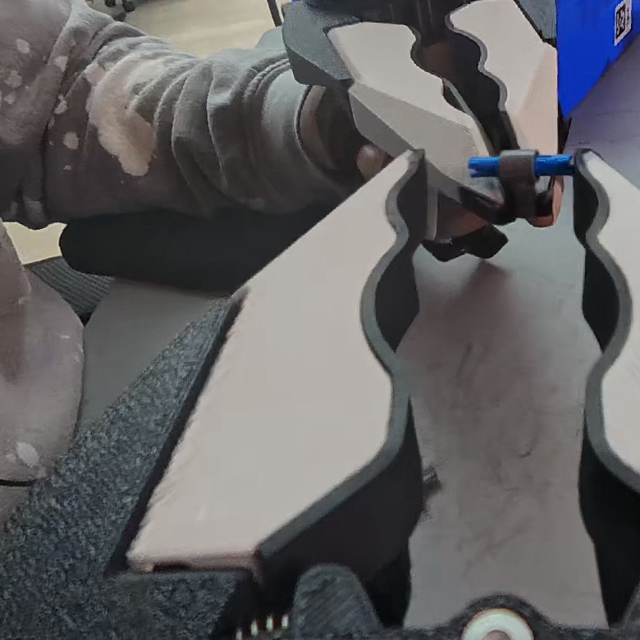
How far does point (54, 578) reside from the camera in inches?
2.87

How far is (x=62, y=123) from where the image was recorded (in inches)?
15.58

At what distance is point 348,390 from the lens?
83 millimetres

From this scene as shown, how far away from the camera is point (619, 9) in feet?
1.40

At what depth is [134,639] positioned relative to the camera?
0.219 feet

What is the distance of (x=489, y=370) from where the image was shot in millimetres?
266

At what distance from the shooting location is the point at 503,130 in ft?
0.51

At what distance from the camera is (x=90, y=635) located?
6.8cm

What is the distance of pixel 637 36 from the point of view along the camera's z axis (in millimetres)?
485
